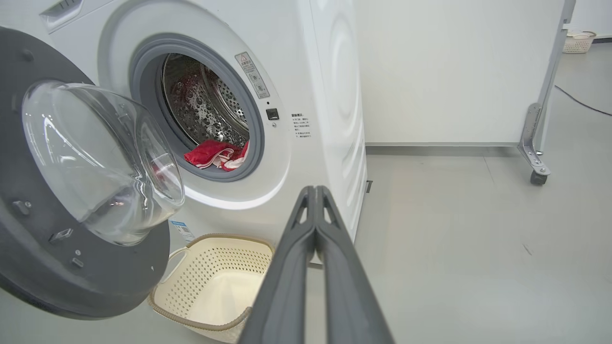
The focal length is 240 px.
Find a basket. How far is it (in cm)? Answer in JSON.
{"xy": [204, 295], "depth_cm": 64.0}
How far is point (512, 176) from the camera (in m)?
0.799
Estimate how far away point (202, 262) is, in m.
0.655
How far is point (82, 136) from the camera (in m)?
0.290
